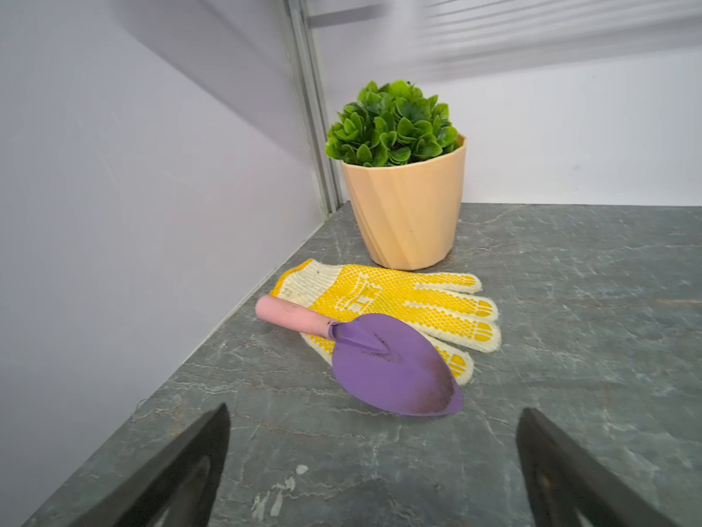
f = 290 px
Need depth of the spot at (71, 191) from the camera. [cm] Around 25.9 cm
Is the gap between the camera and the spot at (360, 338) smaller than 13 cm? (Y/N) N
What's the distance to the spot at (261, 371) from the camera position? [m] Around 0.270 m
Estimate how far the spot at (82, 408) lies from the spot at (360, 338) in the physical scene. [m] Around 0.247 m
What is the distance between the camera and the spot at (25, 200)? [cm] Around 23.6 cm
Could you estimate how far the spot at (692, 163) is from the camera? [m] Around 0.346 m
